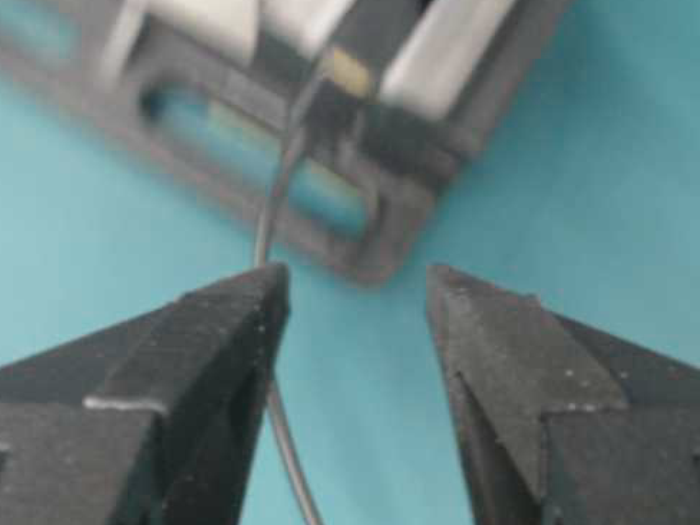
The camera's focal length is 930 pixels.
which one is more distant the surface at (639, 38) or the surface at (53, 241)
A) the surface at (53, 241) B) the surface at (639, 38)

B)

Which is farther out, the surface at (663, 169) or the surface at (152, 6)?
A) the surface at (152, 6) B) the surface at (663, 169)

B)

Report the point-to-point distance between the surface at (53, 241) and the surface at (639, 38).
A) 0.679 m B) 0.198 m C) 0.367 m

B)

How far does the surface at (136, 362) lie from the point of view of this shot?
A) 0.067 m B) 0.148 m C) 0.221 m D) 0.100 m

D)

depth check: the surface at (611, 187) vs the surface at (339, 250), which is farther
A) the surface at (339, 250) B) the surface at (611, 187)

B)

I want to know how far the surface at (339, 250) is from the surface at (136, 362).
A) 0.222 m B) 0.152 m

B)

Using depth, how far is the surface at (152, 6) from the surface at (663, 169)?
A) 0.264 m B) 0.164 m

B)

